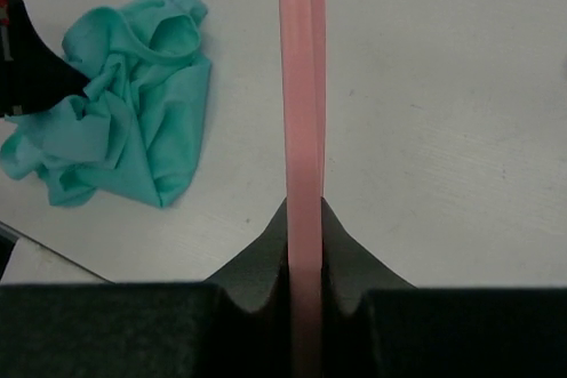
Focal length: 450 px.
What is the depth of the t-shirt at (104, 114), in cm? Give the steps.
Actual size ≈ 18.8 cm
Endpoints: (104, 190), (106, 7)
Apparent size = sqrt((106 - 104)^2 + (190 - 7)^2) = 183 px
Distance from the camera = focal length * actual size / apparent size = 450 * 18.8 / 183 = 46.2 cm
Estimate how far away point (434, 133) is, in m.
0.415
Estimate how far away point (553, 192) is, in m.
0.380
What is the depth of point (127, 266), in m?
0.466
